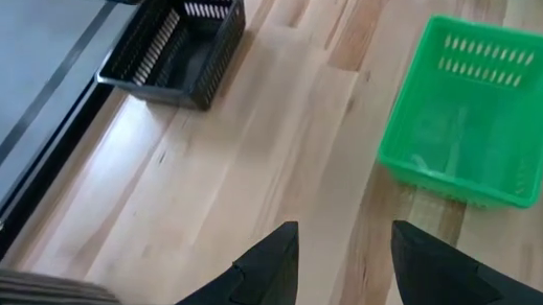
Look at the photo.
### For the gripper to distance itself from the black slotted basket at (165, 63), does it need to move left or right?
right

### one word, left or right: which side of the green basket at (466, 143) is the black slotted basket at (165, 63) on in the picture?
left

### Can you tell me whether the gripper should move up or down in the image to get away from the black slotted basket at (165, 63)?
down

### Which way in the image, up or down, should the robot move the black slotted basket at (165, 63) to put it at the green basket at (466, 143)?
down

